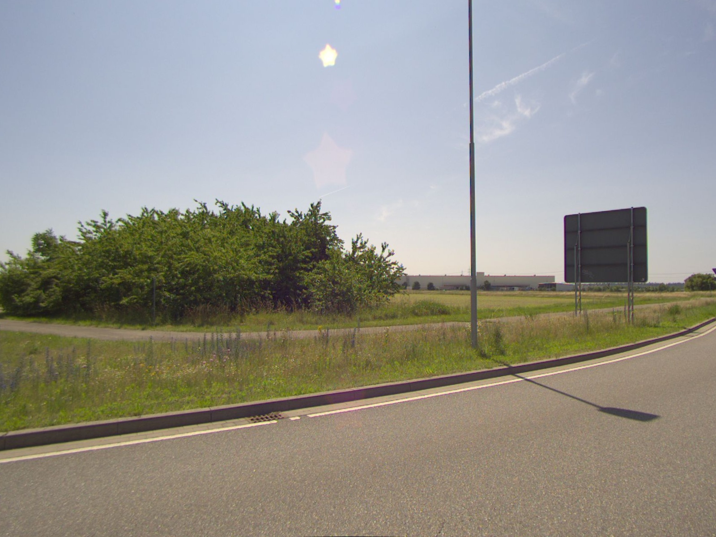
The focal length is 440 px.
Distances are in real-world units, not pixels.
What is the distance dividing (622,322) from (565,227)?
545cm

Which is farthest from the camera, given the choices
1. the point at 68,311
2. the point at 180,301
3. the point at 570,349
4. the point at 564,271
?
the point at 68,311

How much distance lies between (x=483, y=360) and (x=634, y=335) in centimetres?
664

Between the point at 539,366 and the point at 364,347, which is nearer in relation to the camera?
the point at 539,366

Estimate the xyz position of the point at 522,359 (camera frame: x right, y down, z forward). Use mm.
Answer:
(3296, 1741, 8841)

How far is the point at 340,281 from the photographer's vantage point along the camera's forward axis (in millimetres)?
23083

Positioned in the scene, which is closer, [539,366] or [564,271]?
[539,366]

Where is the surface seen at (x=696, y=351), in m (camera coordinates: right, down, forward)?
(8.05, 1.89, 10.52)

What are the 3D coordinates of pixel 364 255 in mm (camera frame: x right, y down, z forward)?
(382, -817, 28125)

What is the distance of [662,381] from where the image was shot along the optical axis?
7.27m

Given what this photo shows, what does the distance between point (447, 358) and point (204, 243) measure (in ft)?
57.0

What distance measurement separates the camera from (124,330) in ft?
59.8

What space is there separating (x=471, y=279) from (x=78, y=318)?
77.2 feet

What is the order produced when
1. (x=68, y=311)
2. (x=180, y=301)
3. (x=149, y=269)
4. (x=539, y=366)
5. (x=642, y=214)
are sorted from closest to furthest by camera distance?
(x=539, y=366) → (x=642, y=214) → (x=180, y=301) → (x=149, y=269) → (x=68, y=311)

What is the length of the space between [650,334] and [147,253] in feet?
80.4

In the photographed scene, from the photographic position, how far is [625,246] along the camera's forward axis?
18.5 meters

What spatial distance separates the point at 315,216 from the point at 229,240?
565 cm

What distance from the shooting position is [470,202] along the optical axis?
10.0 metres

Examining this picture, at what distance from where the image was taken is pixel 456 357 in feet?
29.7

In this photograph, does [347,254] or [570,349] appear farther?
[347,254]

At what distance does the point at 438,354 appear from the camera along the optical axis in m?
9.31

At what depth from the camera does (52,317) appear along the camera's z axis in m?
25.2

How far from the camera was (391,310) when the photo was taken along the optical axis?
22226 millimetres
